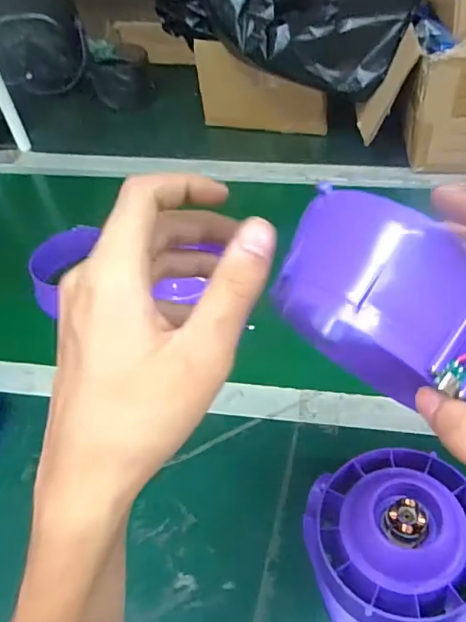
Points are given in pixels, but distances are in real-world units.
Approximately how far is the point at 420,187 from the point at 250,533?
578 millimetres

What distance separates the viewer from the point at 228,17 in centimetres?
72.4

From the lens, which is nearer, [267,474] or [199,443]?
[267,474]

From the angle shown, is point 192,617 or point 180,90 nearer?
point 192,617

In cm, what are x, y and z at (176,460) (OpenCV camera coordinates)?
(-5.1, 14.1, 48.1)

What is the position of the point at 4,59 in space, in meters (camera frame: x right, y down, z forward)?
(-0.398, -0.441, 0.989)

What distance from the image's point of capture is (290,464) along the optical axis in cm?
46.0

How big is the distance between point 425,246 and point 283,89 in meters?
0.73

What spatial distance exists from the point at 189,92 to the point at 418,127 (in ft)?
1.47

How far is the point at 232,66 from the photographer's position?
86.7cm

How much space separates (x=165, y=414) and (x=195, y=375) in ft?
0.06

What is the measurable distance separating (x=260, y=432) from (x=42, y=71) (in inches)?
33.36

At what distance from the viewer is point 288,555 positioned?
0.40m

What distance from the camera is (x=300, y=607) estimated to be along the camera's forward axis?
374 mm

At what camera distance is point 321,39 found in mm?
707

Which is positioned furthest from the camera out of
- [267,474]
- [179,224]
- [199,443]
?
[199,443]

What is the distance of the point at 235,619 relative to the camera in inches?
14.84

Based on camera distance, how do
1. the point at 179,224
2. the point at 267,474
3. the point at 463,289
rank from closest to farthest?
1. the point at 463,289
2. the point at 179,224
3. the point at 267,474

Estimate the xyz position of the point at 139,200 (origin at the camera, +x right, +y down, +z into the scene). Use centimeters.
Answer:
(-3.7, -4.4, 21.6)

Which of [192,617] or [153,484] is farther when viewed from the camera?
[153,484]

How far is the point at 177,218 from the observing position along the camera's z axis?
267 millimetres

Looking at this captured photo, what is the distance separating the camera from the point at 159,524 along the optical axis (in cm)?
43.5

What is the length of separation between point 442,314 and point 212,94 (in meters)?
0.81
